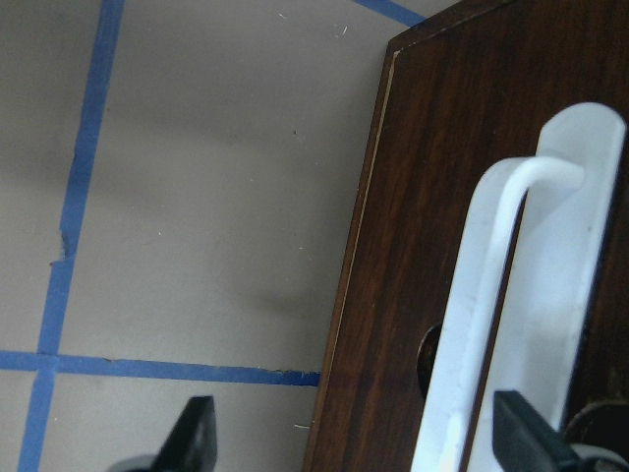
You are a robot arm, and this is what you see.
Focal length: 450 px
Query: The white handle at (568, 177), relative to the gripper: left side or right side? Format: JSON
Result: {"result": "right"}
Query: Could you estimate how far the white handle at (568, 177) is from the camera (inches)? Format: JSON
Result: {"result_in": 5.4}
